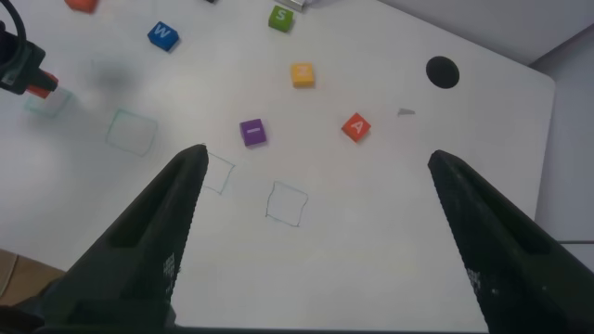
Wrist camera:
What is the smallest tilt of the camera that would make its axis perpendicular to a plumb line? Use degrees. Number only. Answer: 74
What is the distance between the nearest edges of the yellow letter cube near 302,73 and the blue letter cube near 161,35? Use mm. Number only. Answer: 167
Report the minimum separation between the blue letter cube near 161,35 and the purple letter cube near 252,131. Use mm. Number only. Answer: 153
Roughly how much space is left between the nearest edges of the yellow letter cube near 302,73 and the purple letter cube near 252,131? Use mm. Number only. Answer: 77
